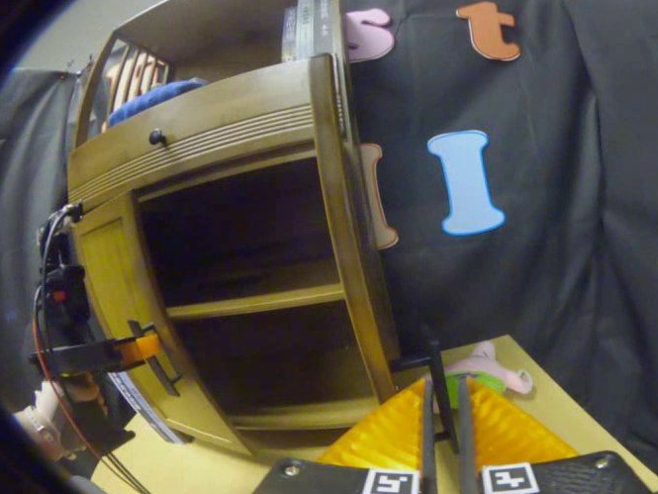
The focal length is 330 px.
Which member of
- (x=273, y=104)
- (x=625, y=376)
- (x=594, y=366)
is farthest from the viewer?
(x=594, y=366)

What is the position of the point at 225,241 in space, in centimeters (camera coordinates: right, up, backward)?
(-26.6, 1.7, -76.8)

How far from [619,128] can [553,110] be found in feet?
0.682

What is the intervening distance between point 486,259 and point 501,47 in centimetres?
71.9

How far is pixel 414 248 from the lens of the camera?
0.774 meters

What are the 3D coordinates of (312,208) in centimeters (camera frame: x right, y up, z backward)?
(-4.1, 9.8, -71.6)

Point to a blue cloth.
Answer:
[152,97]

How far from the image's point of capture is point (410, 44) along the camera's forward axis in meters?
0.678

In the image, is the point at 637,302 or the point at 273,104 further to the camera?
the point at 637,302

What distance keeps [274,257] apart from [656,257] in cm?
99.2

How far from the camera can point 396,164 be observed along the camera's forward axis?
742 mm

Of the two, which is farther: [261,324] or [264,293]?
[261,324]

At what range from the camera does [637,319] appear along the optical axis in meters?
0.575

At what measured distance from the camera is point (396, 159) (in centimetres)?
74.0

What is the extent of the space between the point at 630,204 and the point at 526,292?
436 millimetres

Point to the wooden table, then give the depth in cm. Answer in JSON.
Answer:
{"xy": [573, 422], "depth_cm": 35.9}

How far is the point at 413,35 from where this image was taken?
0.670 meters

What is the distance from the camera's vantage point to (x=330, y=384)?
0.636 m

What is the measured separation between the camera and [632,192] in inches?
21.14
